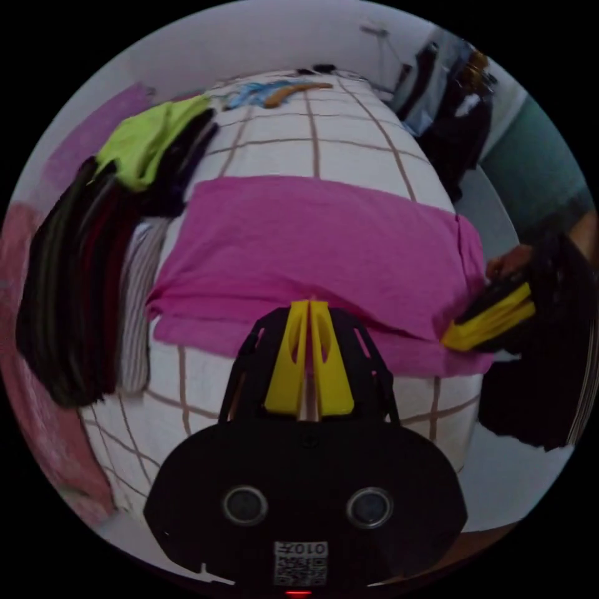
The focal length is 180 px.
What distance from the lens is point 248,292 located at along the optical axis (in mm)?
228

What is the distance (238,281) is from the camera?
23.1 cm

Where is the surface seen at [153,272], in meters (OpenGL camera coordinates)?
(-0.283, 0.063, -0.259)

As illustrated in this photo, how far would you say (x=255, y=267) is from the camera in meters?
0.236

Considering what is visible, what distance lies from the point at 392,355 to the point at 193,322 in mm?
272

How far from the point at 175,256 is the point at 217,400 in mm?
242

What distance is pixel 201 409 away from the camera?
22.7 cm

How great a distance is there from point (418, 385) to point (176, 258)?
44.1 cm

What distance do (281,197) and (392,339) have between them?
277 millimetres

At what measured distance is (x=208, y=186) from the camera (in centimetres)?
26.5

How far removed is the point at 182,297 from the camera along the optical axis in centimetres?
22.2

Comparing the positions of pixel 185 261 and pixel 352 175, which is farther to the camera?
pixel 352 175

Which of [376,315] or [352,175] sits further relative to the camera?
[352,175]

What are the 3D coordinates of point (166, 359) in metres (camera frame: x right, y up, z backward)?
(-0.234, -0.092, -0.242)

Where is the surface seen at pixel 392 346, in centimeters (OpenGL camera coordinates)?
(12.0, -5.3, -20.8)

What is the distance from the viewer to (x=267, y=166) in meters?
0.301

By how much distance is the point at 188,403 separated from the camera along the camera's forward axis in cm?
22.8

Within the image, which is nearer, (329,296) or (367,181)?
(329,296)

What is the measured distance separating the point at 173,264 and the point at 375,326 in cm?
32.3

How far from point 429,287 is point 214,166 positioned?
0.524m

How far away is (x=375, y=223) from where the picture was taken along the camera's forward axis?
253 millimetres
